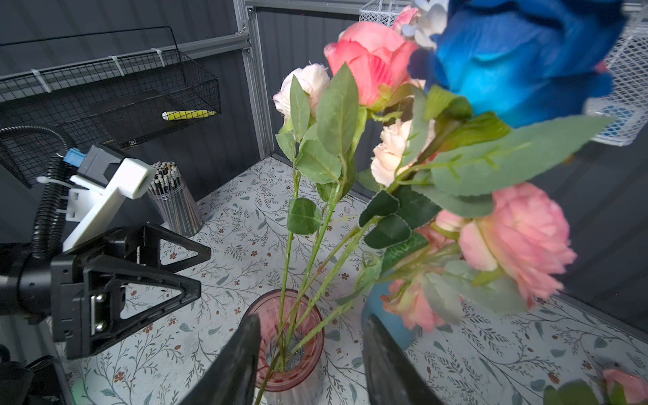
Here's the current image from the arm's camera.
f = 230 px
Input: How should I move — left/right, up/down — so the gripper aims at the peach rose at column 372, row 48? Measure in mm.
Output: Right 45 millimeters and up 107 millimeters.
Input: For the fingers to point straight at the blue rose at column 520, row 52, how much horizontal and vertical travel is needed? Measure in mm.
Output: Right 76 millimeters and up 95 millimeters.
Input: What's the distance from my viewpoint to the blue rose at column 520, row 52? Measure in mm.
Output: 84 millimeters.
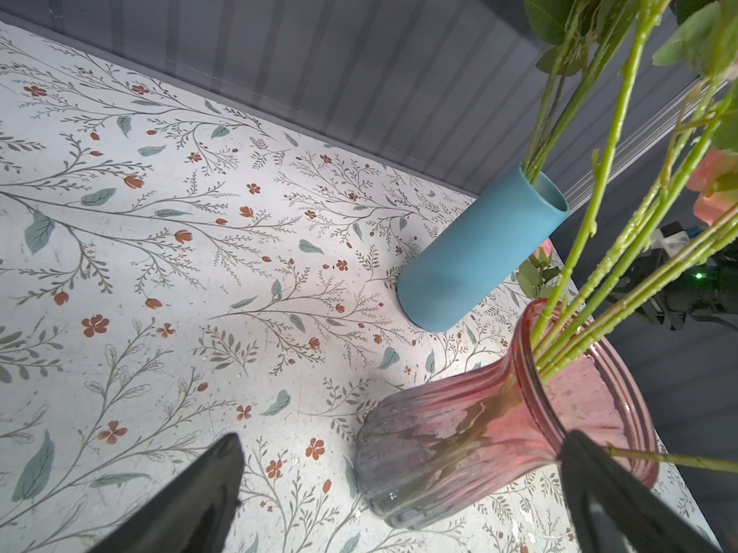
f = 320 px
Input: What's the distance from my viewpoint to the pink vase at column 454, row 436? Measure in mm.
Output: 219 millimeters.
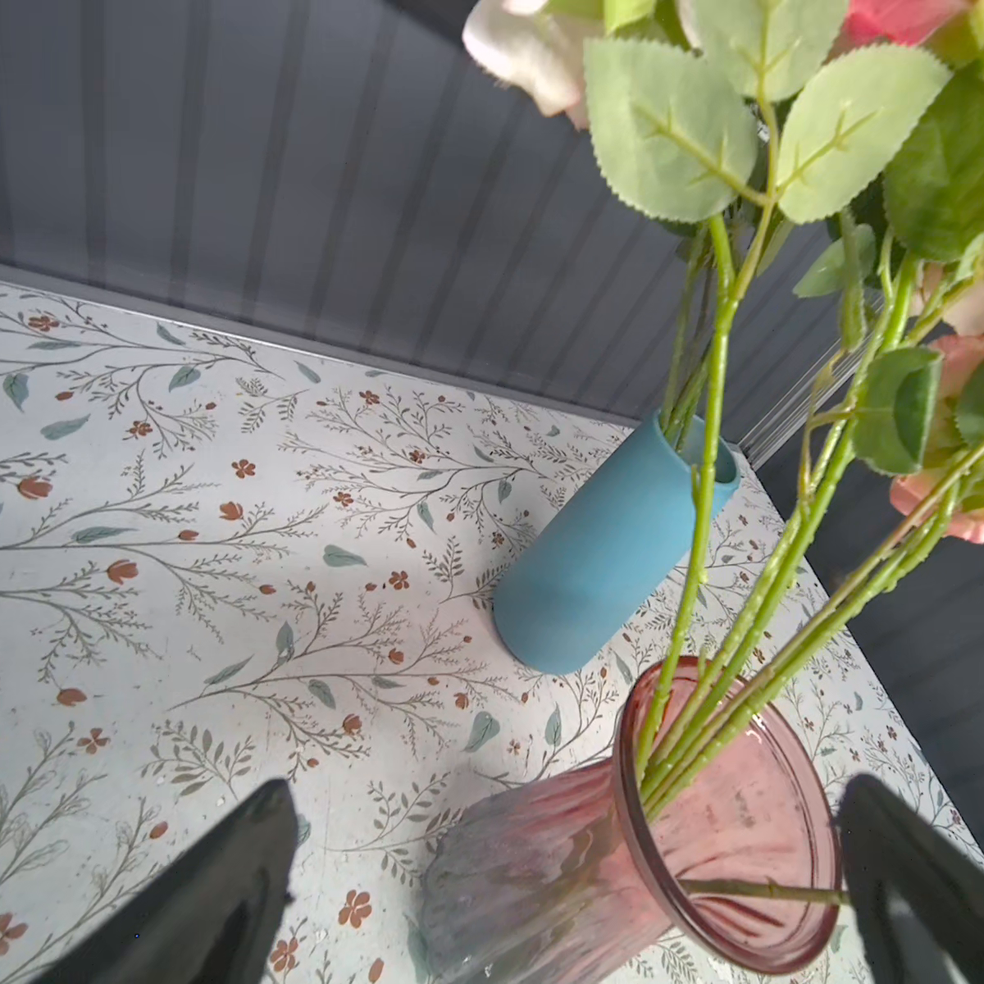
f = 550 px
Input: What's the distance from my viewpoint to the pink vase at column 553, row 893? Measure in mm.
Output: 238 millimeters.
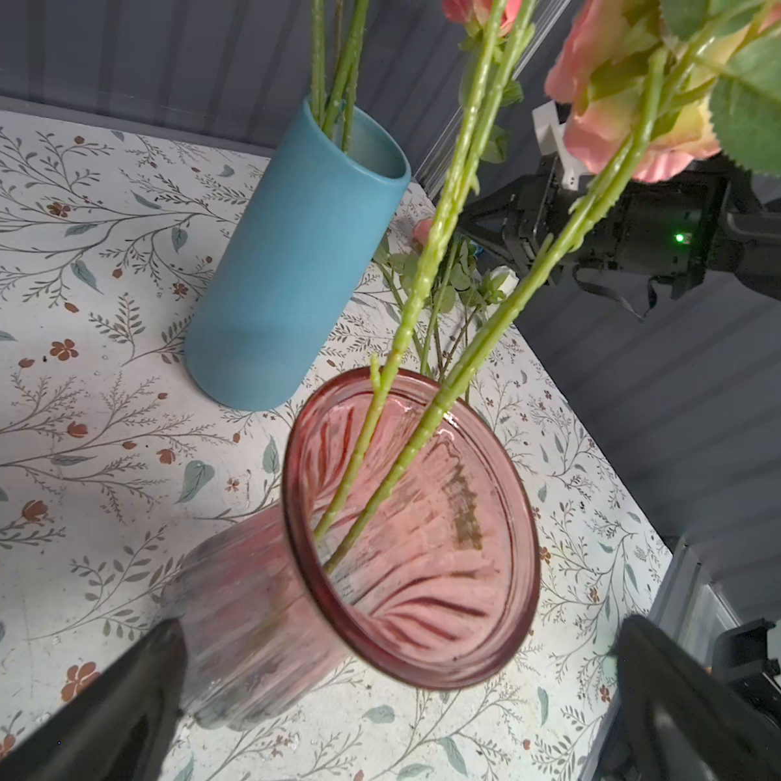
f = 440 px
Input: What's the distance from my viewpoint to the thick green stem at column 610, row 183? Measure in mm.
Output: 140 millimeters.
